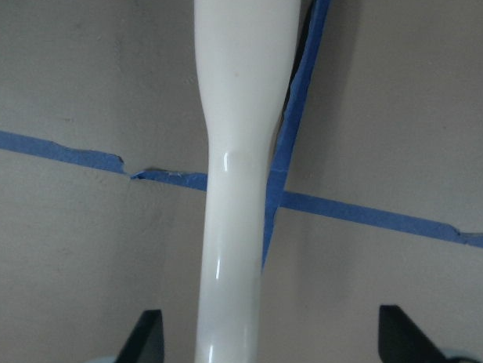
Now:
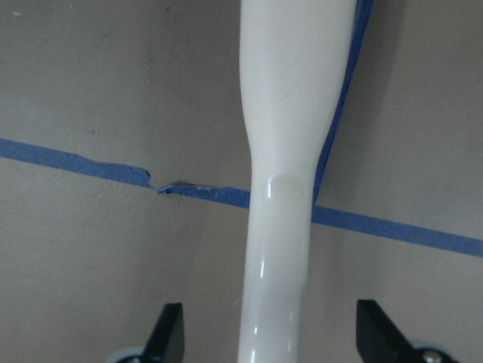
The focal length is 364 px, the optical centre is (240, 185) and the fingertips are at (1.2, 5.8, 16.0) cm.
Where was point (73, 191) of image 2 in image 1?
[49, 177]
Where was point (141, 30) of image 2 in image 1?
[111, 21]
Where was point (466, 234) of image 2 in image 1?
[432, 218]
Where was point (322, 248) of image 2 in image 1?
[291, 233]
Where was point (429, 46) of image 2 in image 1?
[387, 34]
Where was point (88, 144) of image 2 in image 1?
[63, 131]
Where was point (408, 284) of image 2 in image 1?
[377, 268]
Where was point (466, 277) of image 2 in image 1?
[433, 261]
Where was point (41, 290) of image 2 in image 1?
[20, 276]
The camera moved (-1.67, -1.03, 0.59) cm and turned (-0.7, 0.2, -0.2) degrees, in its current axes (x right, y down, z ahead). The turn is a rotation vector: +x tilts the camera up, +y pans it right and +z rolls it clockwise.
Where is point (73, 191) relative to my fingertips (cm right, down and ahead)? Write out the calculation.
Same point in image 1: (49, 177)
Lens distortion: small
Without the rotation = (49, 177) rotated by (0.7, -0.2, 0.2) degrees = (47, 172)
Disparity in x = 47 − 73 = -26 px
Pixels from centre = 47 − 240 = -193 px
Depth = (focal length × move right − pixels from centre × move ahead) / disparity = (364 × (-1.67) − (-193) × 0.59) / (-26) = (-607.88 − (-113.87)) / (-26) = -494.01 / (-26) = 19.0 cm
Right of the camera = (x − centre x) × depth / focal length = (73 − 240) × 19.0 / 364 = -8.7 cm
Down from the camera = (y − centre y) × depth / focal length = (191 − 185) × 19.0 / 364 = 0.3 cm
Offset = (right, down, depth) − fingertips = (-8.7, 0.3, 19.0) − (1.2, 5.8, 16.0) = (-9.9, -5.5, 3.0) cm
If I closed now, would that point be between the fingertips? no
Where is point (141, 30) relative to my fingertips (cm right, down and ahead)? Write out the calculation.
Same point in image 1: (111, 21)
Lens distortion: small
Without the rotation = (111, 21) rotated by (0.7, -0.2, 0.2) degrees = (109, 15)
Disparity in x = 109 − 141 = -32 px
Pixels from centre = 109 − 240 = -131 px
Depth = (focal length × move right − pixels from centre × move ahead) / disparity = (364 × (-1.67) − (-131) × 0.59) / (-32) = (-607.88 − (-77.29)) / (-32) = -530.59 / (-32) = 16.6 cm
Right of the camera = (x − centre x) × depth / focal length = (141 − 240) × 16.6 / 364 = -4.5 cm
Down from the camera = (y − centre y) × depth / focal length = (30 − 185) × 16.6 / 364 = -7.1 cm
Offset = (right, down, depth) − fingertips = (-4.5, -7.1, 16.6) − (1.2, 5.8, 16.0) = (-5.7, -12.9, 0.6) cm
If I closed now, would that point be between the fingertips? no
